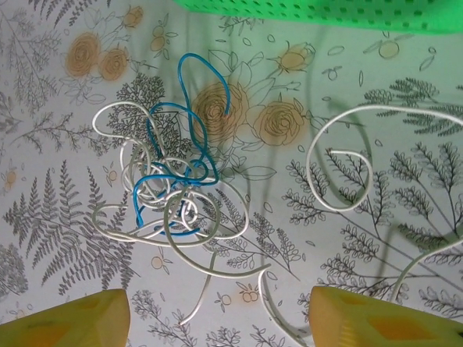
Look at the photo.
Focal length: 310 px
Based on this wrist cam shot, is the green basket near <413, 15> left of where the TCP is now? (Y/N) N
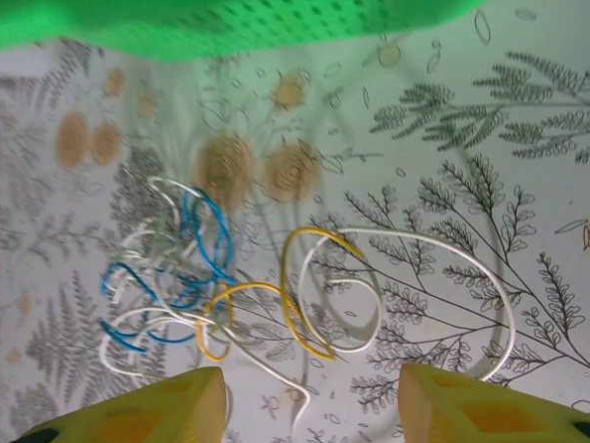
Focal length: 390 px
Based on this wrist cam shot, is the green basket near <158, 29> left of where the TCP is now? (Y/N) Y
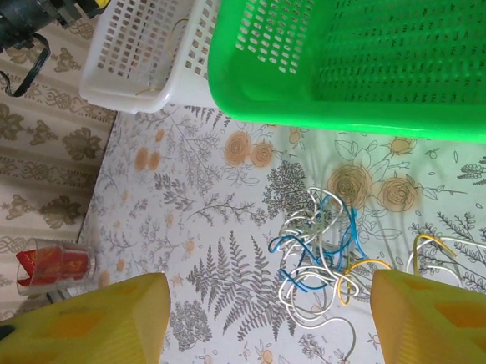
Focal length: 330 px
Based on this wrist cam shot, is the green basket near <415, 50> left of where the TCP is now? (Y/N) N
